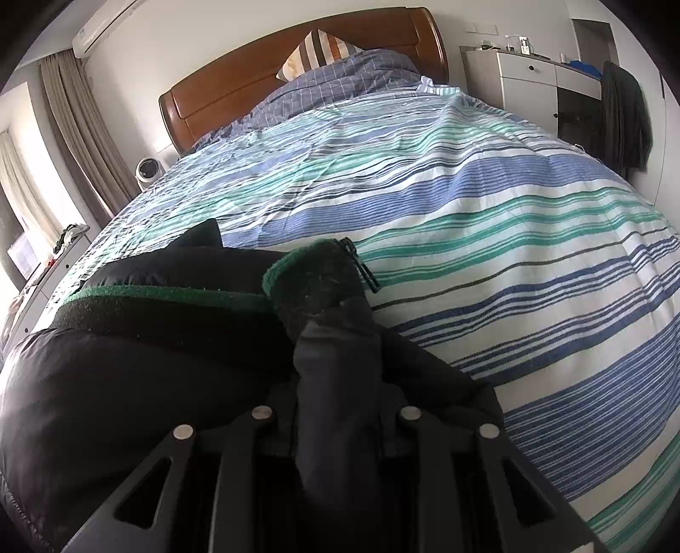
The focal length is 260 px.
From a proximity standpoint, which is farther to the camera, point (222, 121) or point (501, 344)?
point (222, 121)

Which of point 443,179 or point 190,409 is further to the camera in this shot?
point 443,179

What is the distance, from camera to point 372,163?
25.3cm

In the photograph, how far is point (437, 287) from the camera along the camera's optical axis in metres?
0.12

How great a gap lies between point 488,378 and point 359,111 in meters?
0.69

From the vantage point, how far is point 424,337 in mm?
112

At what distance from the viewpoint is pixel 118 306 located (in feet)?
0.31

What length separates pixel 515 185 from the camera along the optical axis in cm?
14.7

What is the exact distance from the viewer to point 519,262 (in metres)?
0.11

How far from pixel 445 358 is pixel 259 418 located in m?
0.08

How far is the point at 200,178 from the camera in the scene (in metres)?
0.52

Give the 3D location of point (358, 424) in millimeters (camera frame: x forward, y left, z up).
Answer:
(69, -7, -37)

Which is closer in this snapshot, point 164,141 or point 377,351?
point 377,351

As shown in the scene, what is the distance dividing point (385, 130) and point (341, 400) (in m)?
0.41

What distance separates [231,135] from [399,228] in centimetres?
120.1

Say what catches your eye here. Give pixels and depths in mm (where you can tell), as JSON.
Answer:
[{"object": "wooden headboard", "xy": [264, 77], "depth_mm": 969}, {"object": "striped pillow", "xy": [315, 51]}, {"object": "hanging dark garment", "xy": [625, 115]}, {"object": "white cabinet", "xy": [531, 81]}, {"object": "rolled knit band", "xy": [315, 277]}]

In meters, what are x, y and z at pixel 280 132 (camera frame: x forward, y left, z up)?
(0.645, 0.161, 0.469)

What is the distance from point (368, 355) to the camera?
8.5 centimetres
